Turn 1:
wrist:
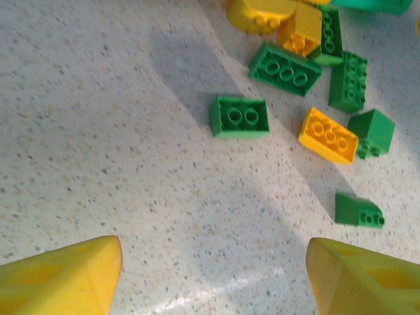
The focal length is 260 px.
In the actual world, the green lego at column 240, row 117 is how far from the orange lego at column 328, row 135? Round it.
4 inches.
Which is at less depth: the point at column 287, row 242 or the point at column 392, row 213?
The point at column 287, row 242.
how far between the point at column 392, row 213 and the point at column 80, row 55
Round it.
14 inches.
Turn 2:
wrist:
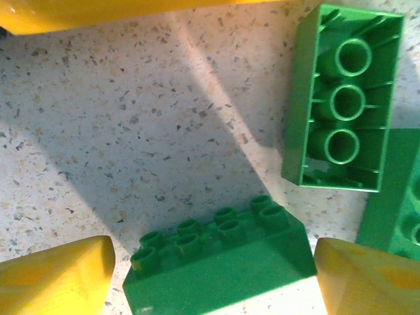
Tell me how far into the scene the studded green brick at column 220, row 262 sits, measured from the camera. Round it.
3 inches.
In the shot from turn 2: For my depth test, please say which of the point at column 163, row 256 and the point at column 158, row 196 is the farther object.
The point at column 158, row 196.
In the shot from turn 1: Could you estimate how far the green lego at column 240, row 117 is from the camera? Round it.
9 inches.
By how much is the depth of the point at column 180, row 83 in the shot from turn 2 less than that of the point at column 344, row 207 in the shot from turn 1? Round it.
6 inches.
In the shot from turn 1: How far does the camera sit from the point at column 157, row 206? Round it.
8 inches.
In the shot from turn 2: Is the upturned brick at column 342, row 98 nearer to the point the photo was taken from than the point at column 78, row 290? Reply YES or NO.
NO.
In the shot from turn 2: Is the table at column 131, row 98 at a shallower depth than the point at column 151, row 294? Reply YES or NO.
NO.
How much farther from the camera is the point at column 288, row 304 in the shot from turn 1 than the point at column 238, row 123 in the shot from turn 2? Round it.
5 inches.
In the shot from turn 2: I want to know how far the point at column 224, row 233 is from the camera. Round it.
3 inches.
